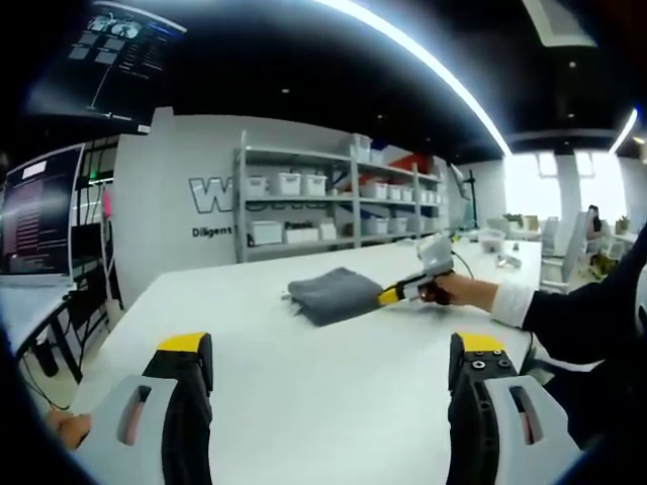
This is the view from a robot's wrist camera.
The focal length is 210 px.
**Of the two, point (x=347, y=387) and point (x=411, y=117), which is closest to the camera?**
point (x=347, y=387)

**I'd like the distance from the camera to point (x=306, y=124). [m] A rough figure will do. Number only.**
3.1

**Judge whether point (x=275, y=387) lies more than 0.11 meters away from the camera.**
Yes.

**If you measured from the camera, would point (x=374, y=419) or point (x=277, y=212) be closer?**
point (x=374, y=419)

